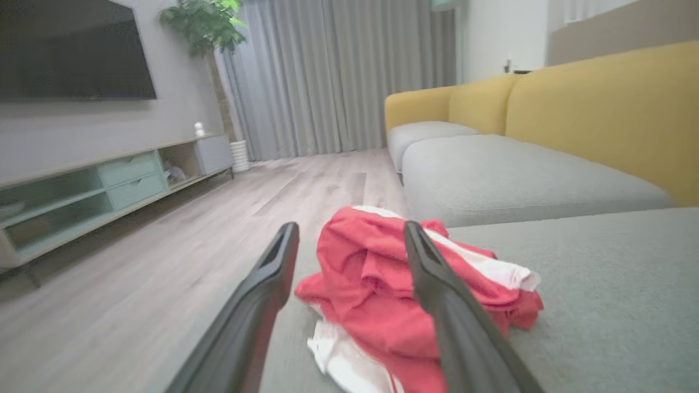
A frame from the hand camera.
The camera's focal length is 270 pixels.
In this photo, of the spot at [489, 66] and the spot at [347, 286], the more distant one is the spot at [489, 66].
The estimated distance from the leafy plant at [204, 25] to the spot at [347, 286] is 3.3 m.
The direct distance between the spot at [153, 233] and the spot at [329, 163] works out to 1.9 m.
